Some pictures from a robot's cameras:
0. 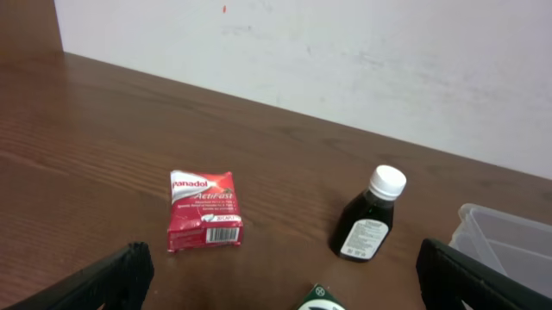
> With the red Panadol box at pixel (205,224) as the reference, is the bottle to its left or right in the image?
Right.
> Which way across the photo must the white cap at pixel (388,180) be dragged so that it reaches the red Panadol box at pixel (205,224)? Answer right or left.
Left.
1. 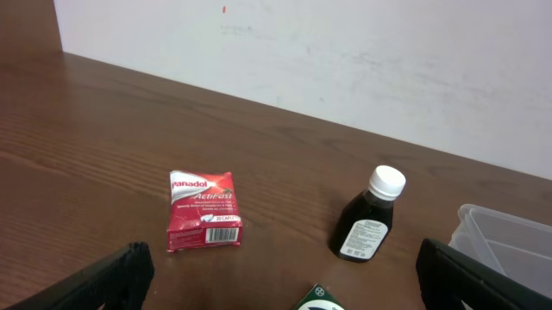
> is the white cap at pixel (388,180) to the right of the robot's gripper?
Yes.
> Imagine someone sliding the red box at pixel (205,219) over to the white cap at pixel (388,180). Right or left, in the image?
Right.
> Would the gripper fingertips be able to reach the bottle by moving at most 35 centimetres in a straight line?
Yes.
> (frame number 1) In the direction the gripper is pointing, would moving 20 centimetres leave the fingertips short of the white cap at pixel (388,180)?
No.
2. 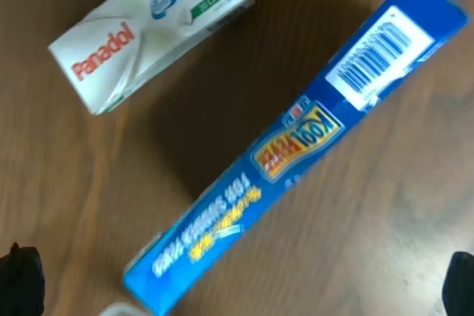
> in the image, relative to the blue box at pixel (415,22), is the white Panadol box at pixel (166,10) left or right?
Left.
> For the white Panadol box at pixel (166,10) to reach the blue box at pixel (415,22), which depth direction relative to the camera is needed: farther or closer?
Closer.
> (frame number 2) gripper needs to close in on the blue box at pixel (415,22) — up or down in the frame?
Up.
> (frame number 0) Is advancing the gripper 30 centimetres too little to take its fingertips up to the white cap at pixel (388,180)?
No.
